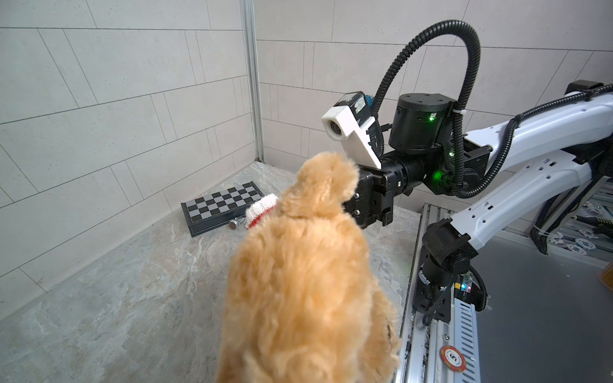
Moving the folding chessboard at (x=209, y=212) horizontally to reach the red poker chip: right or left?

right

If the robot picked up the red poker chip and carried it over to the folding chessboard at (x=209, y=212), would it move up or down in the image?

up

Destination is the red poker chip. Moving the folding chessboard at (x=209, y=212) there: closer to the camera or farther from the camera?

closer

